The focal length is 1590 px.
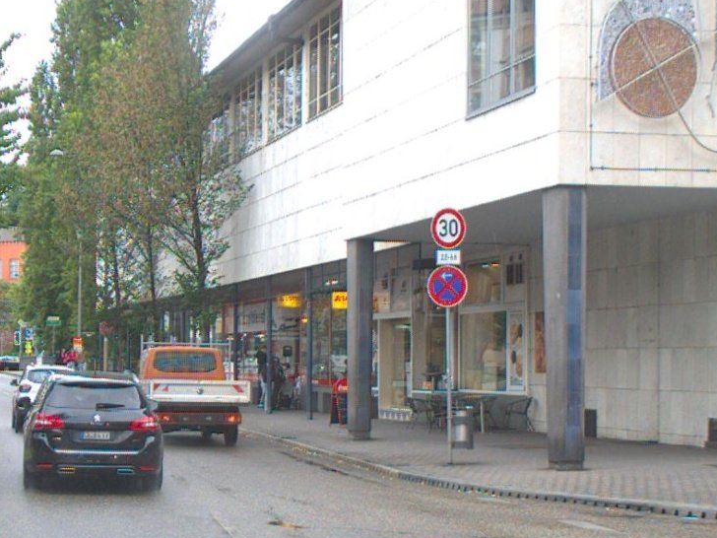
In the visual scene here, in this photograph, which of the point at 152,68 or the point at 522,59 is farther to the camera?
the point at 152,68

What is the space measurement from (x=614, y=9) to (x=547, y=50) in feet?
3.47

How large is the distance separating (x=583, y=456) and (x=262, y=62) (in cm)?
2265

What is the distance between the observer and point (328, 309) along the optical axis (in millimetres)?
45538

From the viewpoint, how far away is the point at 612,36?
23.0 meters

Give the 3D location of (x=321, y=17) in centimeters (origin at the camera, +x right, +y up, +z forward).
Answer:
(-94, 597, 4023)

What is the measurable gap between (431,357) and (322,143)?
621 centimetres

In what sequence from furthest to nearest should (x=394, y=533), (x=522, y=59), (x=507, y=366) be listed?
(x=507, y=366), (x=522, y=59), (x=394, y=533)

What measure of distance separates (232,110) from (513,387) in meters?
18.4

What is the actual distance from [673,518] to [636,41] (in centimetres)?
767

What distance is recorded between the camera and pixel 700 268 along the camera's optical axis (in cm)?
2725

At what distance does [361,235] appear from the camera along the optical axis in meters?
31.7

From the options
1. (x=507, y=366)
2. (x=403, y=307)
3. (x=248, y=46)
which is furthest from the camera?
(x=248, y=46)

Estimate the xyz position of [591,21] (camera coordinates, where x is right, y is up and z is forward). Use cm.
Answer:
(321, 327, 2297)

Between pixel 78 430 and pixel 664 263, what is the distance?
43.0ft

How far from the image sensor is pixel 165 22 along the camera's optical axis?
47518 mm

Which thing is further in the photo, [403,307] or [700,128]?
[403,307]

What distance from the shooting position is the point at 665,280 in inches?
1118

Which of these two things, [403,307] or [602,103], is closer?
[602,103]

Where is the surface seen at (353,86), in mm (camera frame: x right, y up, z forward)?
(-141, 3497, 32450)

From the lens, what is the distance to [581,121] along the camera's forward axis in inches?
899

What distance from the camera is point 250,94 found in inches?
1894

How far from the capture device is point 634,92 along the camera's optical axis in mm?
23065
